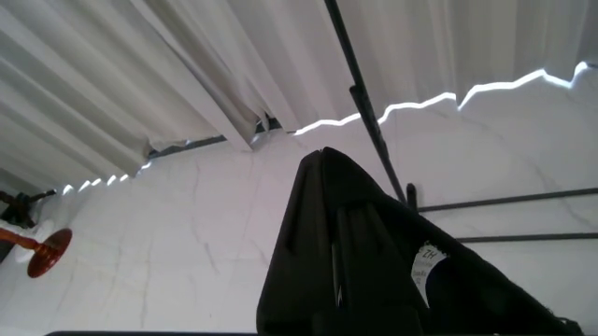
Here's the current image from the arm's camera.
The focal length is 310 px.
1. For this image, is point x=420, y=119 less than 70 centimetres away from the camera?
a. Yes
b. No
b
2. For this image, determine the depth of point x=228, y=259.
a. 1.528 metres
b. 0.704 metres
a
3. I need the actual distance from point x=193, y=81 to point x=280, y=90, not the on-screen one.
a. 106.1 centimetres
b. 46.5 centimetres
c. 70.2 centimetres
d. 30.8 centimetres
b
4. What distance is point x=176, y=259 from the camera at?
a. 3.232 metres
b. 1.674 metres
b
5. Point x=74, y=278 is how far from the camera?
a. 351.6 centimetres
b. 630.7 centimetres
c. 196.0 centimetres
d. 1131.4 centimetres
c
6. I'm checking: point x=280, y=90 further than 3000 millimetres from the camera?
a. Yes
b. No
b
